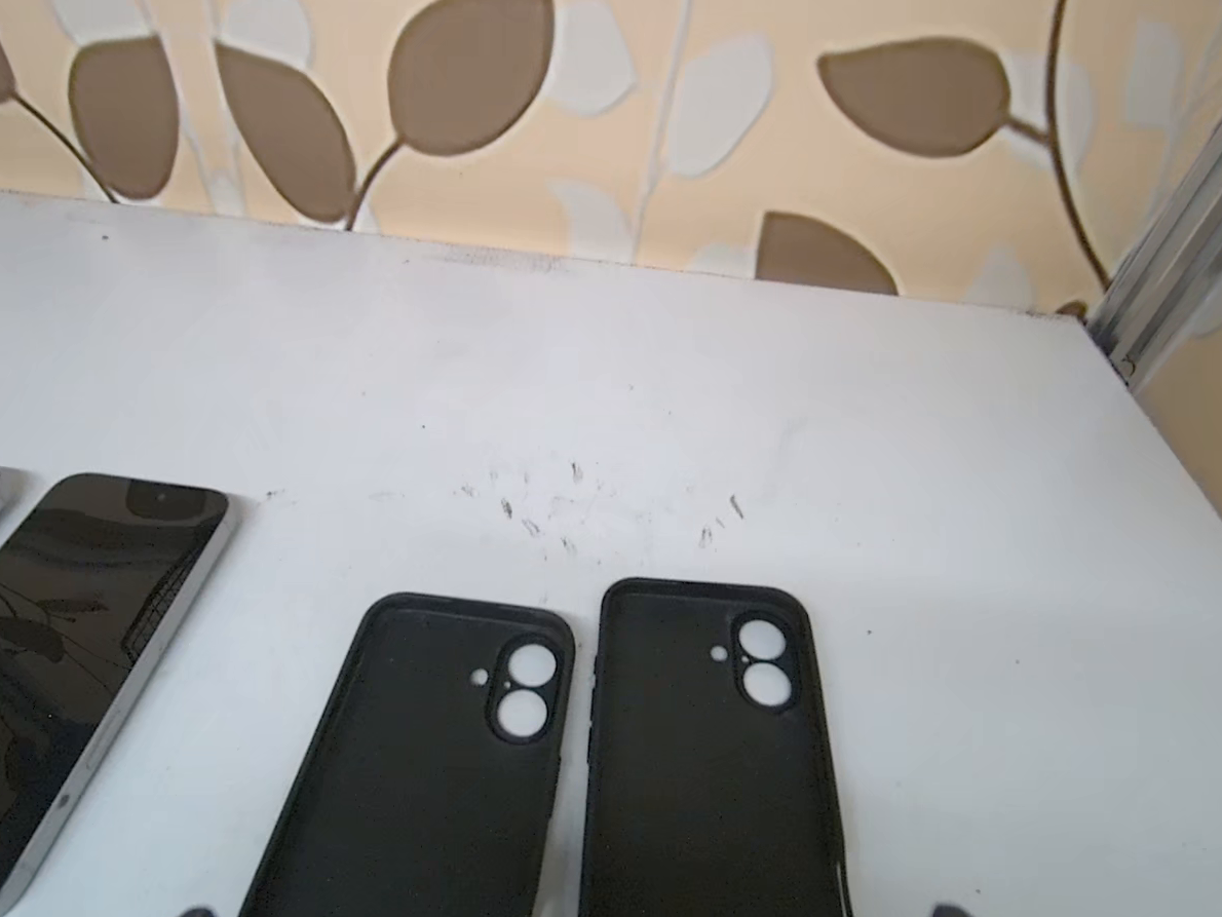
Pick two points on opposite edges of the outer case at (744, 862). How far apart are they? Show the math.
Real span ≈ 7.4 cm
Endpoints: (583, 852), (844, 869)
Span in the image = √((844 − 583)² + (869 − 852)²) = 262 px
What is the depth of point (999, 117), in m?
0.390
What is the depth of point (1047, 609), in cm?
27.3
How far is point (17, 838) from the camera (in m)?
0.184
